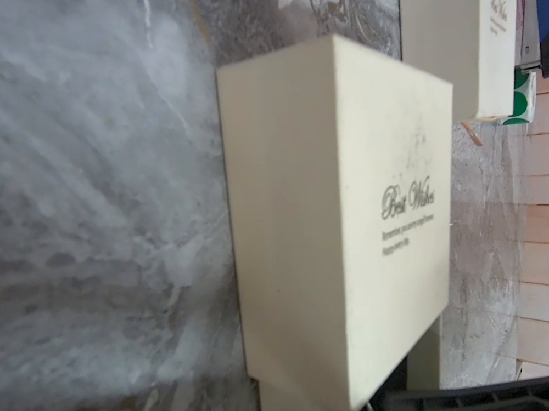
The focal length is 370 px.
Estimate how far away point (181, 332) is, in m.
0.088
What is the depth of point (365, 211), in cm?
8.4
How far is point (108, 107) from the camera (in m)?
0.071
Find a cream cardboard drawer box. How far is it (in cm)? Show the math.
Pixel: (335, 119)
Endpoints: (329, 36), (366, 402)
Size in the image = √((366 - 329)² + (402 - 36)²) = 368 px
Actual size ≈ 7.8 cm
Depth = focal length × actual size / size in the image = 370 × 7.8 / 368 = 7.8 cm
